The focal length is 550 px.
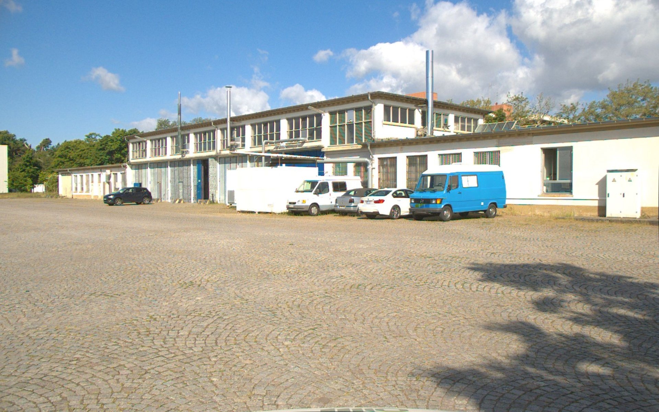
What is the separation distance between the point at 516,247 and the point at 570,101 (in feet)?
236

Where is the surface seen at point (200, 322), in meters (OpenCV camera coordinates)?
(-1.58, 1.34, 6.50)

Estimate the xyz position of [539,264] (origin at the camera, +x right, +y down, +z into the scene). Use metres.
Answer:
(4.33, 1.25, 11.71)

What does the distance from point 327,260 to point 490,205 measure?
1670cm

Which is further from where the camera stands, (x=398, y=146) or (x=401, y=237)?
(x=398, y=146)

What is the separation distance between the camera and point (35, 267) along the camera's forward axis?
10.4 meters

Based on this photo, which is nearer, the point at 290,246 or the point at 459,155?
the point at 290,246

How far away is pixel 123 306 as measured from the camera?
23.8 ft

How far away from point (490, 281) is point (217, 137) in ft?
146

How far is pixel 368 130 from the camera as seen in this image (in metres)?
37.3

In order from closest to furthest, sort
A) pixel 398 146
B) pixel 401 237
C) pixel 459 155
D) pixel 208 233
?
pixel 401 237, pixel 208 233, pixel 459 155, pixel 398 146

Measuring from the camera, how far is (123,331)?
5.89 m

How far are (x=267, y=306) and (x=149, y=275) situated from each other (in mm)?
3045

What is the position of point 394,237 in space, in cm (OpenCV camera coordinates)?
(177, 99, 1647)

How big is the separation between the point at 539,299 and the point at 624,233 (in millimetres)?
12176

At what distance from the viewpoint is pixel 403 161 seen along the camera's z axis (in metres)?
34.3

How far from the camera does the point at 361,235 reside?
17.0m

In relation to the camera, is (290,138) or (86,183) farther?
(86,183)

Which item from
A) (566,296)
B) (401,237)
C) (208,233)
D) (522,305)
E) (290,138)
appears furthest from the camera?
(290,138)

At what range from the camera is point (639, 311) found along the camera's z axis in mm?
7587

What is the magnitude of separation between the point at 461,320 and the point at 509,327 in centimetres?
58

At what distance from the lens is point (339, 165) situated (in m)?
39.7

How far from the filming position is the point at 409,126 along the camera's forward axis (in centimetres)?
3845
